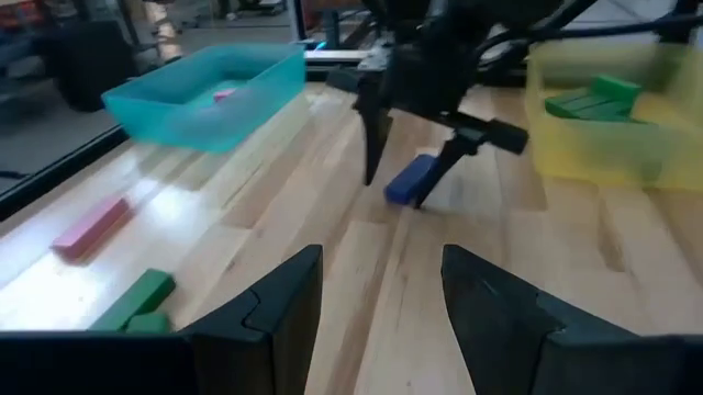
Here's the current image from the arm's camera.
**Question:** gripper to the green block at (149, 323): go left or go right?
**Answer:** left

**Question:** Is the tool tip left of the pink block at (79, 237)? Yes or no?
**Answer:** no

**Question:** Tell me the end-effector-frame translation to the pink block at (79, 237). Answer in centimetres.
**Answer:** left: 26.1 cm; down: 8.6 cm; forward: 19.3 cm

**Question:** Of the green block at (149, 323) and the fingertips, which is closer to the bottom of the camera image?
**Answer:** the green block at (149, 323)

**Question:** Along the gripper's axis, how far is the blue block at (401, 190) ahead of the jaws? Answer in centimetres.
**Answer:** 22.9 cm

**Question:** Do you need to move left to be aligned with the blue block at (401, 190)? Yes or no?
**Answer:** no

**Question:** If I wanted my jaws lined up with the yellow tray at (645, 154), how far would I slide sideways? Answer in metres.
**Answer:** right: 0.251 m

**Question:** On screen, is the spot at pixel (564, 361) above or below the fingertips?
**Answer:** below

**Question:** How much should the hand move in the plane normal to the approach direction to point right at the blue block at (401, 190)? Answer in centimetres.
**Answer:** right: 3.5 cm; down: 5.2 cm

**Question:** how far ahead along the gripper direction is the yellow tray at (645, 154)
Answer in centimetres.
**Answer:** 21.6 cm

